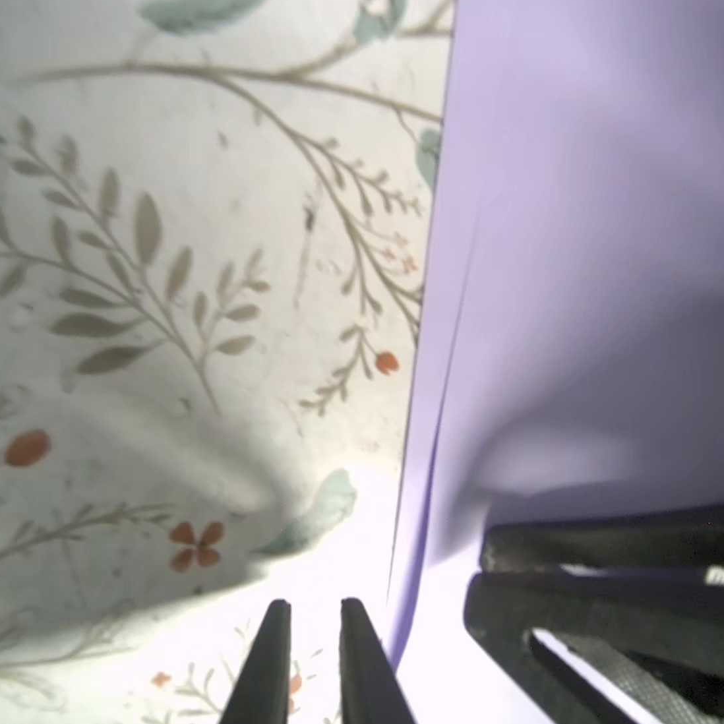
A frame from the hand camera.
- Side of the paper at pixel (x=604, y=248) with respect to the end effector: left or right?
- Right
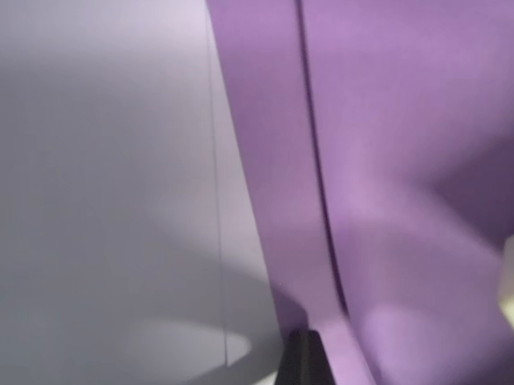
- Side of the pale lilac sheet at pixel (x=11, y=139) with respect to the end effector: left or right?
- Left
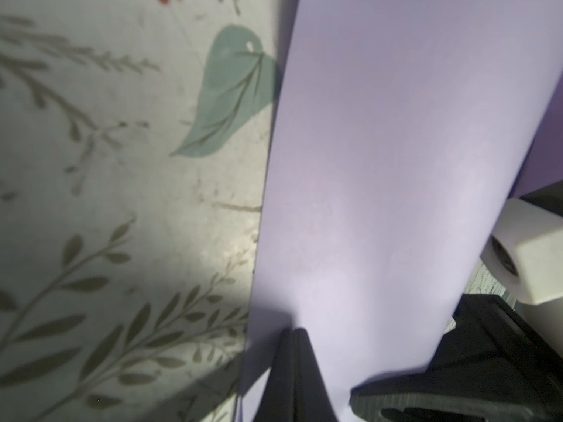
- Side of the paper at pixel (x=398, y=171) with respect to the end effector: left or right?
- Right
